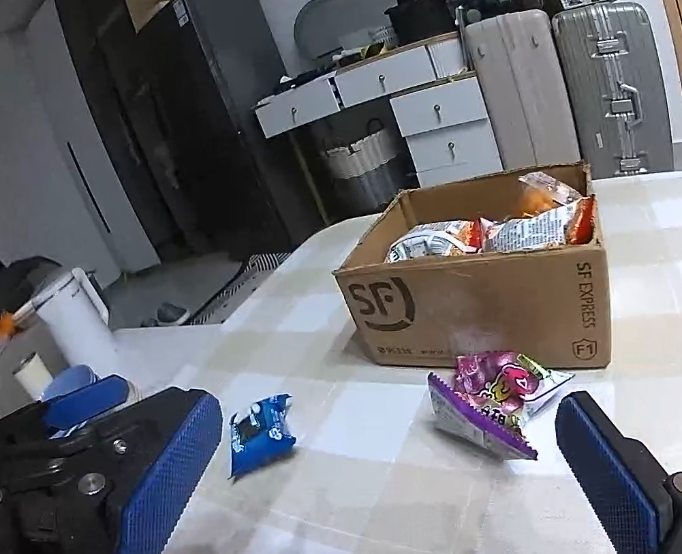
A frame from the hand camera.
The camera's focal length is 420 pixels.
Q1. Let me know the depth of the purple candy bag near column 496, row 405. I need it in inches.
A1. 10

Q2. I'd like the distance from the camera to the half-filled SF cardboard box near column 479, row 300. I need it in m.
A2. 0.30

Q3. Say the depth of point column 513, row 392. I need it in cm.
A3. 25

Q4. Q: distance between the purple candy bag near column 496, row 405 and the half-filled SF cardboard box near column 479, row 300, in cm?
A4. 8

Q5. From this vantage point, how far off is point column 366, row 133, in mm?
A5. 2011

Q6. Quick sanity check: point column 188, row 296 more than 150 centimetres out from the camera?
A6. yes

